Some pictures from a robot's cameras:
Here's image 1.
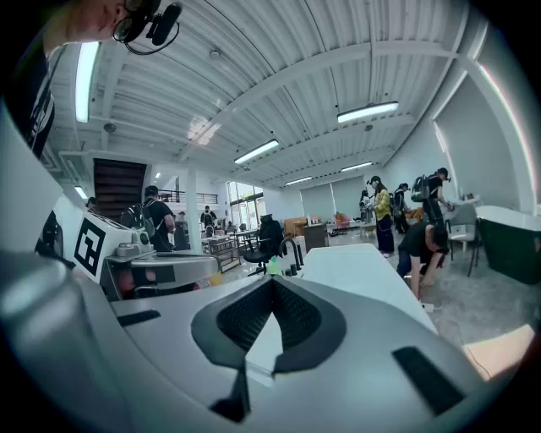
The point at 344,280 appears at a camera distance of 2 ft.
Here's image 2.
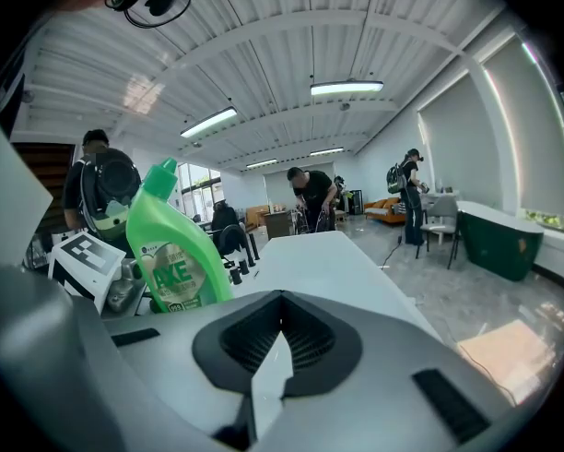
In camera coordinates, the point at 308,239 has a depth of 4 ft.
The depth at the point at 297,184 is 5 ft.
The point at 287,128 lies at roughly 10 ft from the camera.
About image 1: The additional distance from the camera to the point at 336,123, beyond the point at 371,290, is 6 ft.
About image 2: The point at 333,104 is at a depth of 7 ft.
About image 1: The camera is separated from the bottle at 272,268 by 2 ft.
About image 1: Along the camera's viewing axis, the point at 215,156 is 10 ft out.
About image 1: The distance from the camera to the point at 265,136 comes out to 8 ft.
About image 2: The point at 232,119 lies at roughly 7 ft from the camera.
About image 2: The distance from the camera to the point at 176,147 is 9 ft.
